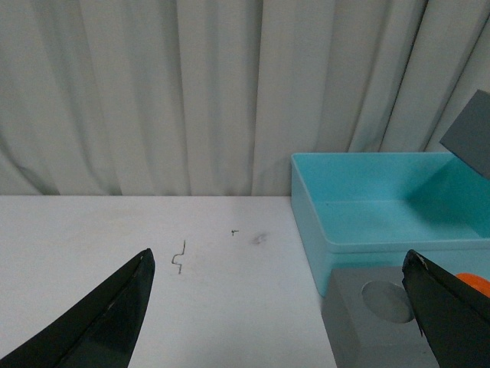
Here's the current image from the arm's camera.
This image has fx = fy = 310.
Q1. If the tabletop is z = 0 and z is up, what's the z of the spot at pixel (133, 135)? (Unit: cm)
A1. ~13.8 cm.

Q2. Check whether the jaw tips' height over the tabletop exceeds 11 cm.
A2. Yes.

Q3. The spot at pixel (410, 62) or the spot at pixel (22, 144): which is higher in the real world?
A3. The spot at pixel (410, 62).

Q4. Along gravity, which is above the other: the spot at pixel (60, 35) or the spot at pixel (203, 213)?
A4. The spot at pixel (60, 35).

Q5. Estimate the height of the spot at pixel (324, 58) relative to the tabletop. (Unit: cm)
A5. ~25.8 cm.

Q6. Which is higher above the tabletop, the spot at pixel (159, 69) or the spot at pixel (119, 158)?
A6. The spot at pixel (159, 69).

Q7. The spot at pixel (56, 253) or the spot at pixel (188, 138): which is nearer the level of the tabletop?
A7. The spot at pixel (56, 253).

